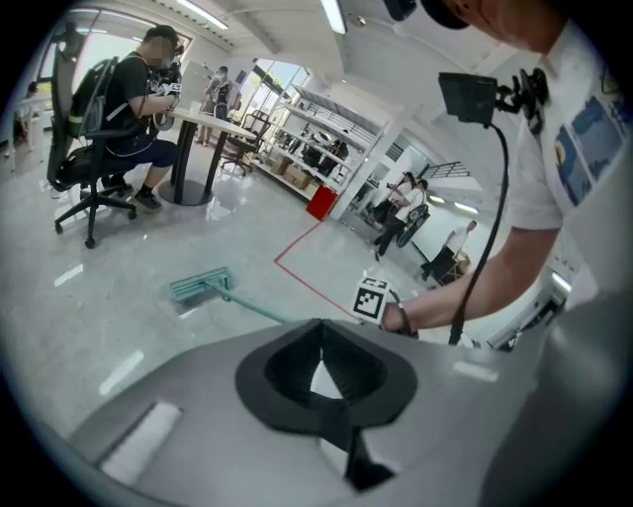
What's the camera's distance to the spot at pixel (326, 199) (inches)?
78.2
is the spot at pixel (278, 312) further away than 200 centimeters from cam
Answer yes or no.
no
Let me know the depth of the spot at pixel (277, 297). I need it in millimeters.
902
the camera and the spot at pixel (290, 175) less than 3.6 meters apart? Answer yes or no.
yes
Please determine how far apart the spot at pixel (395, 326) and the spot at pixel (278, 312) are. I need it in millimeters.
730
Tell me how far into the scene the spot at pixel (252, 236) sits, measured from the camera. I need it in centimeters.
118.5
